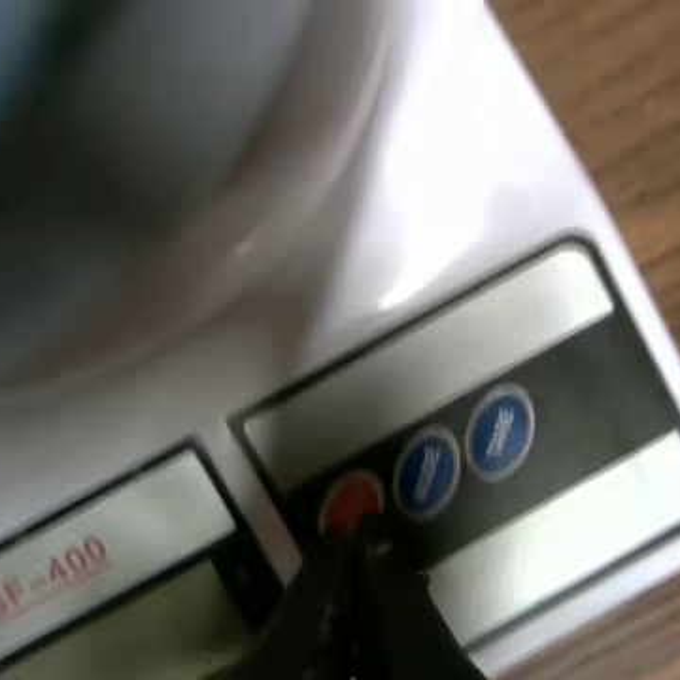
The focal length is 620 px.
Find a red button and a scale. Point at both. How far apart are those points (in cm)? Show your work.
Red button: at (356, 493), depth ≈ 10.3 cm
Scale: at (53, 531), depth ≈ 10.2 cm
Offset across the image ≈ 5.1 cm
Depth offset = 10.3 - 10.2 = 0.1 cm
Distance = √(offset across the image² + depth offset²) = √(5.1² + 0.1²) = 5.1 cm
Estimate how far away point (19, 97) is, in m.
0.10
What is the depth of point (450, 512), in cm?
10.4
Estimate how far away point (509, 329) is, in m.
0.10
